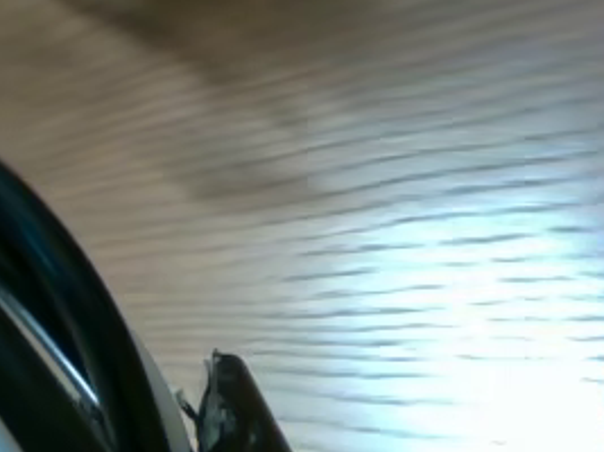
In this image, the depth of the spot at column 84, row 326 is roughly 8.6 cm.
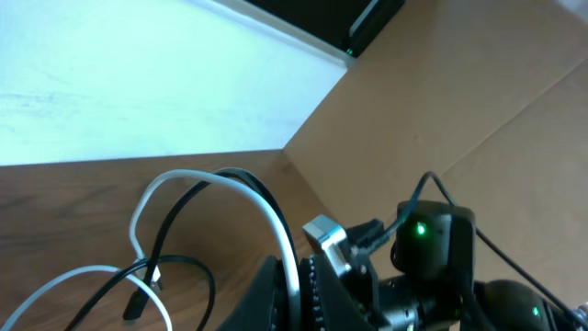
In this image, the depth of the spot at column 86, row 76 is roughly 44.0 cm.
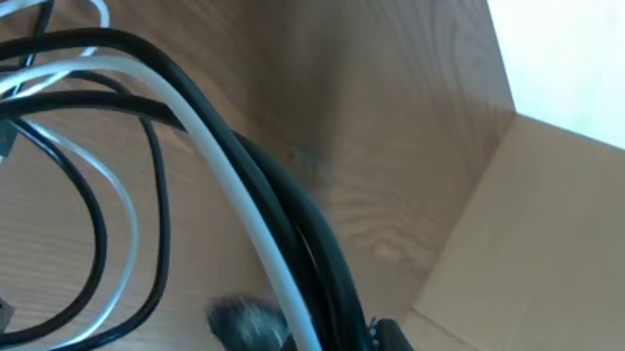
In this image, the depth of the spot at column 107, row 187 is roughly 32.9 cm.
